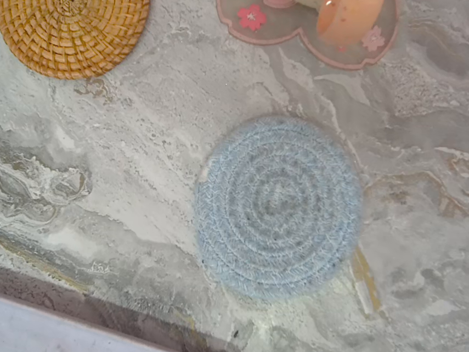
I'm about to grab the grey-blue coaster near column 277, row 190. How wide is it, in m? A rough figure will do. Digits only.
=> 0.10
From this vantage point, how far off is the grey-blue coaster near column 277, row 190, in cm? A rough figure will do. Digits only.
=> 24
